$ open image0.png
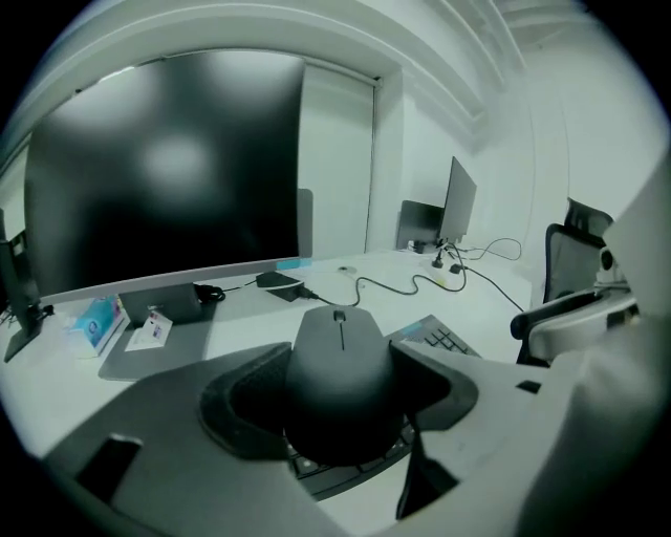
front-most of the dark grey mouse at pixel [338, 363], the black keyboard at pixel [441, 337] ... the dark grey mouse
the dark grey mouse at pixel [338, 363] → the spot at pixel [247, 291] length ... 14 in
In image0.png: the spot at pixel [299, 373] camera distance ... 3 in
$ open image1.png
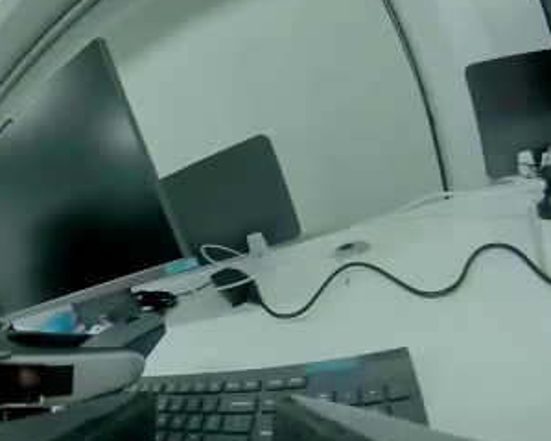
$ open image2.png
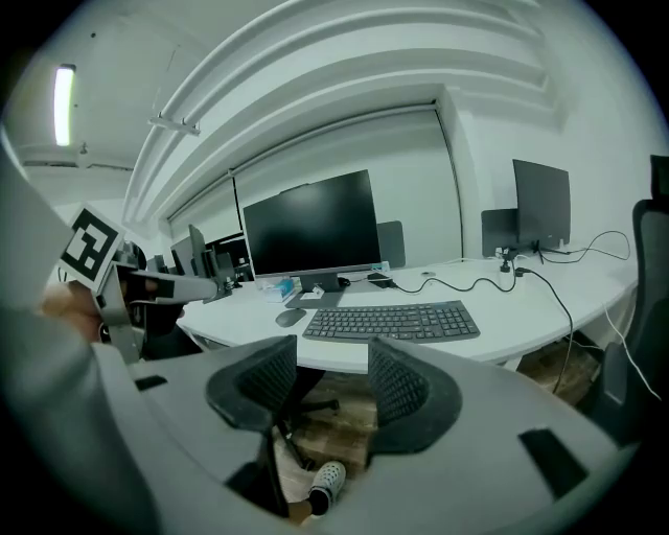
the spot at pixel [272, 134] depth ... 36 in
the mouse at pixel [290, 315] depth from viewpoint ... 20 in
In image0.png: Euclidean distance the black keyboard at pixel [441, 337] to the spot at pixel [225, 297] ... 18 in
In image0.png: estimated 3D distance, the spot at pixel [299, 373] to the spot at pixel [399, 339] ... 7 in
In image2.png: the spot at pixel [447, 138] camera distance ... 28 in
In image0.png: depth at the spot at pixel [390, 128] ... 25 in
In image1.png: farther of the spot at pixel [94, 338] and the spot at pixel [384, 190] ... the spot at pixel [384, 190]
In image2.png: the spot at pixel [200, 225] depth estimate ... 62 in
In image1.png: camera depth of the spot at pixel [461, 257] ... 14 in
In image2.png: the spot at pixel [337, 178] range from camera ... 19 in
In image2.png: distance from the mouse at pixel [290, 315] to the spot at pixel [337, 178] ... 19 in
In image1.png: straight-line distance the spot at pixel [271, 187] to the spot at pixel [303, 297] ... 11 in
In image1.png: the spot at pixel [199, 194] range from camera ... 24 in
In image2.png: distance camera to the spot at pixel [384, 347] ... 4 in
